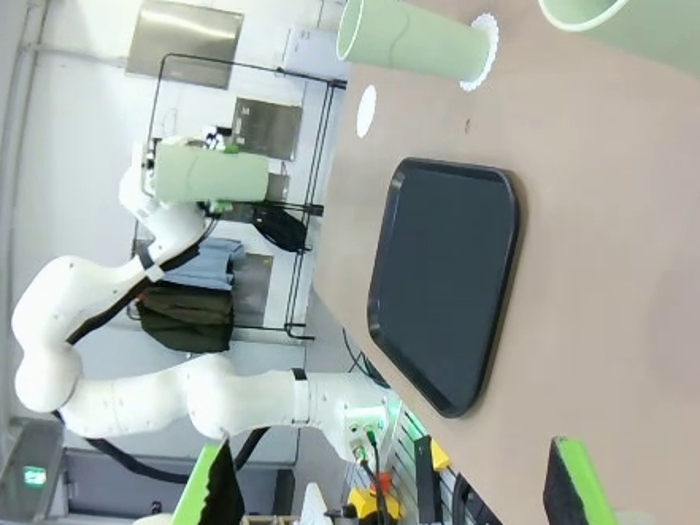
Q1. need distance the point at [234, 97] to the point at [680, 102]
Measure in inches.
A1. around 162.3 inches

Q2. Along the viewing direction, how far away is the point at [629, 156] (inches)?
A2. around 15.4 inches

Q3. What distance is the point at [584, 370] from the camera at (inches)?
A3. around 16.1 inches

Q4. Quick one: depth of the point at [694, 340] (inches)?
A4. around 12.3 inches

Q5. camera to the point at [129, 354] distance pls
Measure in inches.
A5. around 163.8 inches

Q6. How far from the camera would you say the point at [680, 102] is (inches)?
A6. around 13.5 inches

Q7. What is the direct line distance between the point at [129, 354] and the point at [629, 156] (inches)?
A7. around 169.0 inches

